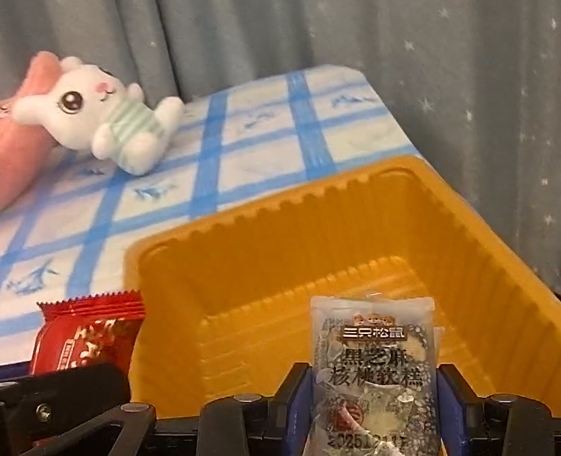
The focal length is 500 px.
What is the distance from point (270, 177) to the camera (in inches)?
19.68

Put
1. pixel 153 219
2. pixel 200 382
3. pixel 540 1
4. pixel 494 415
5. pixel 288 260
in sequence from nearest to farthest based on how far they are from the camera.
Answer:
pixel 494 415, pixel 200 382, pixel 288 260, pixel 153 219, pixel 540 1

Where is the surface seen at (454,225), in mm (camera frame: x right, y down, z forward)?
(100, -2, 287)

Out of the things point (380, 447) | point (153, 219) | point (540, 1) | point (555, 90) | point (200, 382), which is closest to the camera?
point (380, 447)

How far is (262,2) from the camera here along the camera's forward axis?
29.43 inches

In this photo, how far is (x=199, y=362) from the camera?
12.70 inches

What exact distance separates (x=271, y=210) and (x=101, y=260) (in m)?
0.201

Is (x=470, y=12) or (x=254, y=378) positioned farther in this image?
(x=470, y=12)

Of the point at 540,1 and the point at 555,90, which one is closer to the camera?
the point at 540,1

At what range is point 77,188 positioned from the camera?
2.004 feet

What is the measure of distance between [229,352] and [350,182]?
140mm

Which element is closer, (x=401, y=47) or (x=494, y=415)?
(x=494, y=415)

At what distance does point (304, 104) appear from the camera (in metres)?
0.639

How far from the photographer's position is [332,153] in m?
0.510

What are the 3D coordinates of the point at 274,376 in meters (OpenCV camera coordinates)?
(-0.005, 0.089, 0.305)

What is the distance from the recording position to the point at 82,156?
0.701 meters

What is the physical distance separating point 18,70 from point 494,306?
0.853m

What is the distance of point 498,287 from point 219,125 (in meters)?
0.474

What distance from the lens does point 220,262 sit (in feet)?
1.150

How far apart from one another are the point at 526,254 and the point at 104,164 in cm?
96.1

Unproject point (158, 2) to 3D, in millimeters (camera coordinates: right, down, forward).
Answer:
(-199, -345, 729)

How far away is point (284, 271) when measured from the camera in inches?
14.10

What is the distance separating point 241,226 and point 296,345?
8.6 cm
